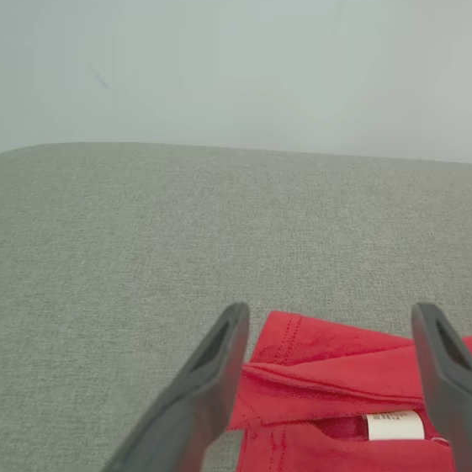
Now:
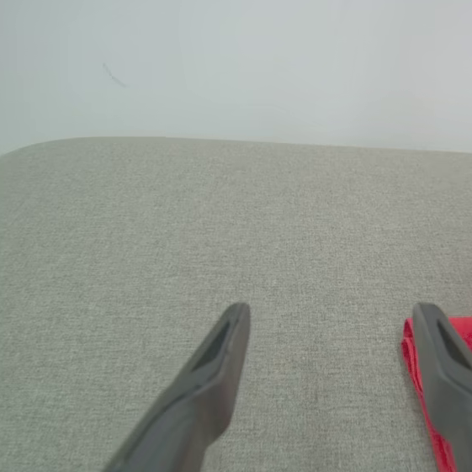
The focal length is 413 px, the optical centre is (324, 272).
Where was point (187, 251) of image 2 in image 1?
[168, 267]
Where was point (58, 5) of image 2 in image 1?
[43, 5]
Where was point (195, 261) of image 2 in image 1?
[176, 278]
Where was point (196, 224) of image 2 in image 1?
[179, 238]
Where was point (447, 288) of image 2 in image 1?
[441, 309]
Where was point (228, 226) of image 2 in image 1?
[212, 241]
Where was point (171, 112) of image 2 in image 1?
[160, 116]
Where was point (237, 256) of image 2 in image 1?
[221, 273]
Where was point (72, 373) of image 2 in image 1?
[39, 403]
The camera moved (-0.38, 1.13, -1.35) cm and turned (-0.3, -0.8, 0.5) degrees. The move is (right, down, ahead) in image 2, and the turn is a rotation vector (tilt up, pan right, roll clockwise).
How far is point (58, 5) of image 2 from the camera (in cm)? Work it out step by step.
Same point in image 1: (43, 5)
Lens distortion: too large to triangulate
Depth by eye ≈ 49.1 cm
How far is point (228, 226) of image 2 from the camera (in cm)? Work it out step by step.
Same point in image 1: (212, 241)
Lens distortion: small
Without the rotation = (212, 241) rotated by (0.3, 0.8, -0.5) degrees = (218, 240)
Shift in y = 240 - 226 = 14 px
Pixels from centre = 240 - 272 = -32 px
Depth = (focal length * move down - pixels from centre * move ahead) / shift = (413 * 1.13 - (-32) * (-1.35)) / 14 = (466.69 - 43.2) / 14 = 423.49 / 14 = 30.2 cm
